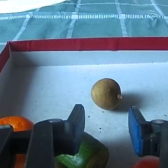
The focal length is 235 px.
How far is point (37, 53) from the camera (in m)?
0.28
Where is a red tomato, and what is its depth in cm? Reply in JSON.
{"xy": [145, 166], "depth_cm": 13.9}
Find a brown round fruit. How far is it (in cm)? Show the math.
Pixel: (106, 93)
Edges: (92, 85), (120, 101)
Span in the image = √((120 − 92)² + (101 − 85)²) = 32 px
Actual span ≈ 2.9 cm
Distance = focal length × actual span ÷ span in the image = 235 × 2.9 ÷ 32 = 21.3 cm
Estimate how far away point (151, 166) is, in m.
0.14
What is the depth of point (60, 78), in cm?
26.0
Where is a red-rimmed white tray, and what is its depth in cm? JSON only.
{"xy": [123, 44], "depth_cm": 28.6}
